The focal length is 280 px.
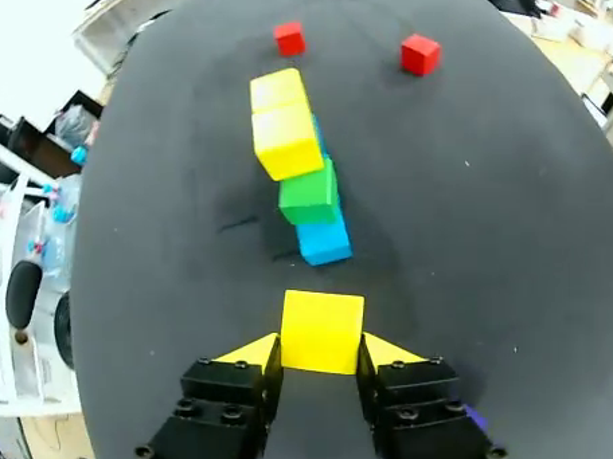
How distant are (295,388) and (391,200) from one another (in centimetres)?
15.8

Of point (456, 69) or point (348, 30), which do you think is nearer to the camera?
point (456, 69)

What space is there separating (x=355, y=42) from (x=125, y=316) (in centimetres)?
39.3

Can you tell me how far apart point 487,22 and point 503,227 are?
325mm

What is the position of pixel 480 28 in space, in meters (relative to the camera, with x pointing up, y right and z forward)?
(0.275, 0.232, 0.256)

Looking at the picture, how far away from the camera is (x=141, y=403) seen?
0.198 m

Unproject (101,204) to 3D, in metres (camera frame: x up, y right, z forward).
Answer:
(0.031, -0.261, 0.290)

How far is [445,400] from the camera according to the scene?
6.5 cm

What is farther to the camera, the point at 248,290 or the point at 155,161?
the point at 155,161

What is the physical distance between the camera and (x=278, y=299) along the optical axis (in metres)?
0.204

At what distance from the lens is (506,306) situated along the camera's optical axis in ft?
0.533

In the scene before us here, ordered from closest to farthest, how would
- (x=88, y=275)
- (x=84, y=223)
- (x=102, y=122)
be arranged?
(x=88, y=275) → (x=84, y=223) → (x=102, y=122)

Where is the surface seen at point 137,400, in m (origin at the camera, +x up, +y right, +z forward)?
(-0.163, -0.164, 0.199)

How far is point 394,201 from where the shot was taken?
20.8 centimetres

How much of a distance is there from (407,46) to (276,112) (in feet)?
0.590

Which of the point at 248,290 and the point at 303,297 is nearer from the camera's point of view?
the point at 303,297

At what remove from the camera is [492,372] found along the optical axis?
15.0cm

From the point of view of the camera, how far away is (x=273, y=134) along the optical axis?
5.55 inches

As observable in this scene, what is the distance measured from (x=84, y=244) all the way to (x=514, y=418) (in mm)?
475

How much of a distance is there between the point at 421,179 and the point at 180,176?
8.97 inches

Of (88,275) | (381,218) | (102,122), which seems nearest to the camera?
(381,218)

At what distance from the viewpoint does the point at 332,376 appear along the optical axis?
0.177m

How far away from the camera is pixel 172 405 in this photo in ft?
0.629
